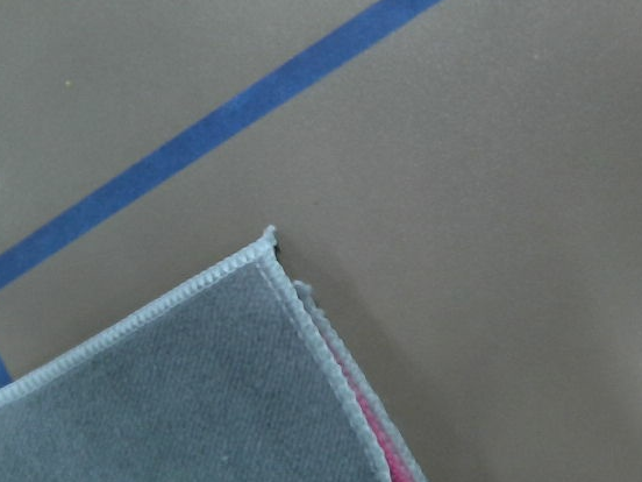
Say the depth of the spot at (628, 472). I'd say 15.1 cm.
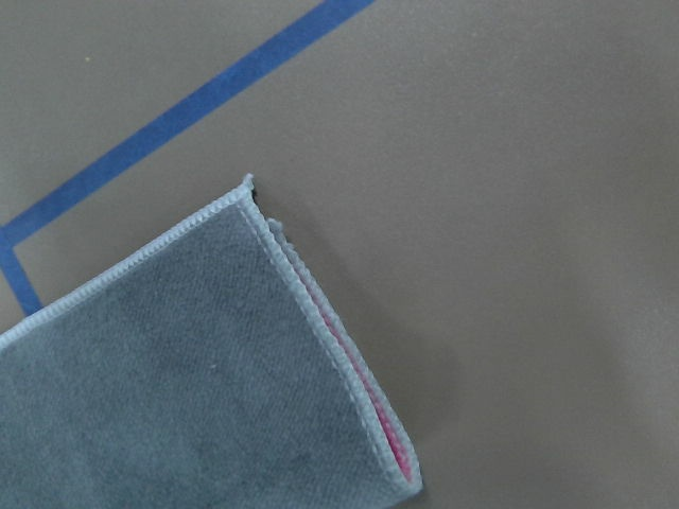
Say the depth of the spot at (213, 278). I'd say 16.5 cm.
